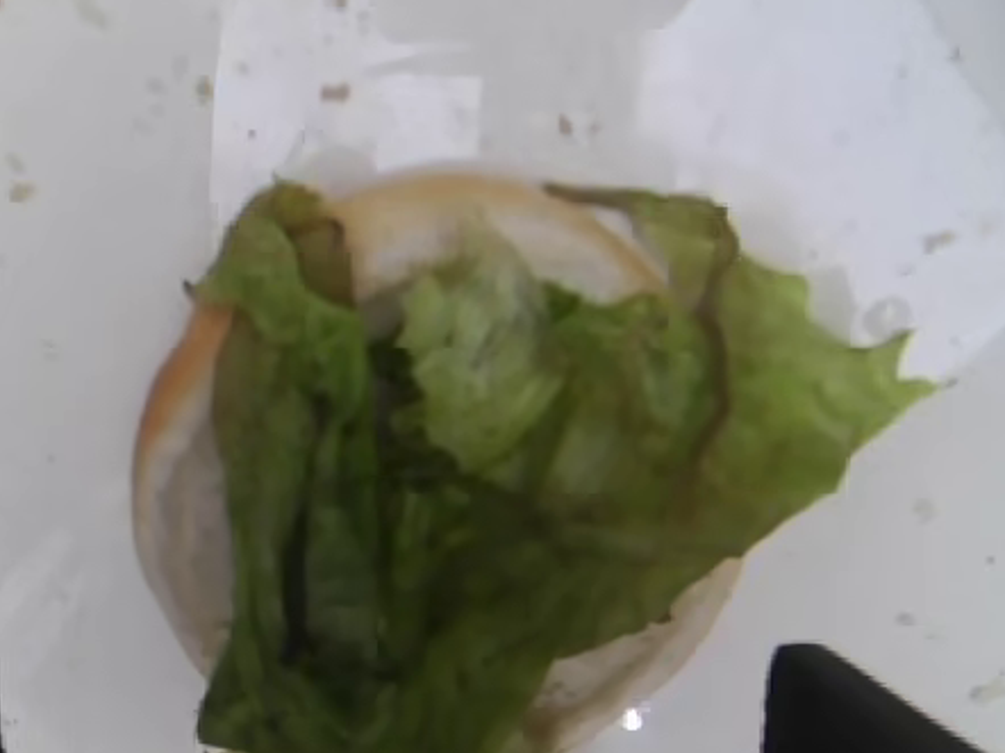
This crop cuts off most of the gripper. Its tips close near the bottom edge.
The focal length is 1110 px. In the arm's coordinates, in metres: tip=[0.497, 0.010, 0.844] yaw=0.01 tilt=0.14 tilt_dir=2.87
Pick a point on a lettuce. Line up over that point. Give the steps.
Lettuce: at (489, 572)
Where the gripper would land: (407, 615)
Error right in the picture ≈ 0.010 m
Error up in the picture ≈ 0.006 m
Picture right, in the arm's axes = (cos(yaw), sin(yaw)) = (cos(0.01), sin(0.01)) = (1.000, 0.010)
Picture up, in the arm's axes = (-sin(yaw), cos(yaw)) = (-0.010, 1.000)
Move = error right * picture right + error up * picture up = 0.010 * (1.000, 0.010) + 0.006 * (-0.010, 1.000) = (0.010, 0.006) m
Goal = tip + move = (0.497, 0.010) + (0.010, 0.006) = (0.507, 0.016) m
Distance to move = sqrt(0.010^2 + 0.006^2) = 0.012 m
Lined up to begin with (within 0.02 m)? 0.012 < 0.02, so yes
